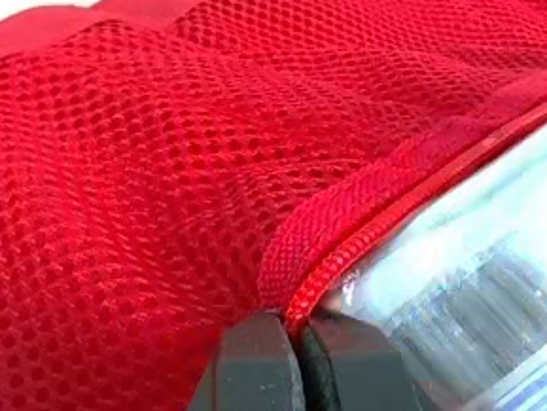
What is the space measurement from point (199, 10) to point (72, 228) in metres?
0.09

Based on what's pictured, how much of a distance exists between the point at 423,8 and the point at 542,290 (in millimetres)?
130

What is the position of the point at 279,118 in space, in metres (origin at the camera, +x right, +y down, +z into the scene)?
(0.001, -0.016, 0.144)

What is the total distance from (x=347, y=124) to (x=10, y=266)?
70mm

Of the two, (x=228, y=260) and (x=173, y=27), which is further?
(x=173, y=27)

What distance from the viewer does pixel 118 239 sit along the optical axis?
0.12m

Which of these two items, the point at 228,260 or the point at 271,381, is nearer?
the point at 271,381

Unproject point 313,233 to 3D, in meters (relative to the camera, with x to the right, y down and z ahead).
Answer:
(0.005, 0.004, 0.101)

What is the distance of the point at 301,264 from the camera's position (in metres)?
0.10

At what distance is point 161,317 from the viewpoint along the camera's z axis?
0.11m

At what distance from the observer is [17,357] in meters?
0.11

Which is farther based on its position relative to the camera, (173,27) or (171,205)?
(173,27)

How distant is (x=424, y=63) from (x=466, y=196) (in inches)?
3.10

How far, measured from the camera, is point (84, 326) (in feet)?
0.36

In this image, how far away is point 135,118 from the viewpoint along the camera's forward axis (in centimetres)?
13.9

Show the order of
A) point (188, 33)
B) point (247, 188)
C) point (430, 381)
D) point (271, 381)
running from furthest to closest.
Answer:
point (188, 33) → point (247, 188) → point (430, 381) → point (271, 381)

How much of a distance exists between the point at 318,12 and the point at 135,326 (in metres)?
0.11

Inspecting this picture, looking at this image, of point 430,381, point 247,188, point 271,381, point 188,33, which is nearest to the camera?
point 271,381

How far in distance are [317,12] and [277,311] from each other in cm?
12.1

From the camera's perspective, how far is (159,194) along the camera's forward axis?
128 mm

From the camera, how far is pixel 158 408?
10.3 cm

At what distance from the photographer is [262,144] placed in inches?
5.44

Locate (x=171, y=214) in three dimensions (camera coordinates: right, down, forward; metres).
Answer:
(-0.017, 0.002, 0.125)
